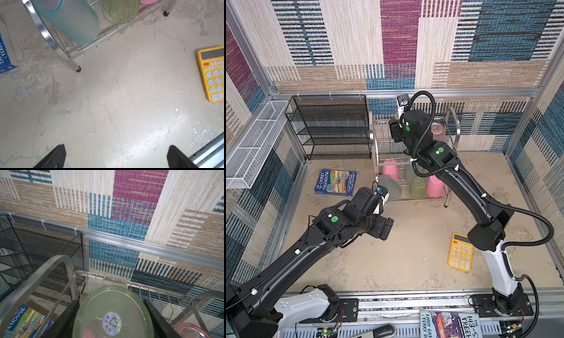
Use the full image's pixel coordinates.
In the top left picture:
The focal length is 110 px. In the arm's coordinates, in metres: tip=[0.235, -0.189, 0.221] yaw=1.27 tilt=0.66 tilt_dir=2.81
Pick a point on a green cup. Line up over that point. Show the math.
Green cup: at (123, 4)
Going straight down, the gripper lands at: (112, 124)
Gap right in the picture ≈ 0.021 m
Gap up in the picture ≈ 0.236 m
Picture right, in the arm's axes = (cos(yaw), sin(yaw)) = (cos(1.27), sin(1.27)) = (0.296, 0.955)
Picture up, in the arm's axes = (-sin(yaw), cos(yaw)) = (-0.955, 0.296)
Move = gap right × picture right + gap up × picture up = 0.021 × (0.296, 0.955) + 0.236 × (-0.955, 0.296) = (-0.219, 0.090) m
Target = tip + move = (0.235, -0.189) + (-0.219, 0.090) = (0.016, -0.099) m
Distance to move = √((-0.219)² + 0.090²) = 0.237 m
Lined up before the move (within 0.02 m)? 0.237 ≥ 0.02, so no
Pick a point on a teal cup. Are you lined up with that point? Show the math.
Teal cup: at (72, 18)
Going straight down, the gripper lands at: (112, 124)
Gap right in the picture ≈ -0.069 m
Gap up in the picture ≈ 0.176 m
Picture right, in the arm's axes = (cos(yaw), sin(yaw)) = (cos(1.27), sin(1.27)) = (0.296, 0.955)
Picture up, in the arm's axes = (-sin(yaw), cos(yaw)) = (-0.955, 0.296)
Move = gap right × picture right + gap up × picture up = -0.069 × (0.296, 0.955) + 0.176 × (-0.955, 0.296) = (-0.189, -0.014) m
Target = tip + move = (0.235, -0.189) + (-0.189, -0.014) = (0.046, -0.203) m
Distance to move = √((-0.189)² + (-0.014)²) = 0.190 m
Lined up (within 0.02 m)? 0.190 ≥ 0.02, so no
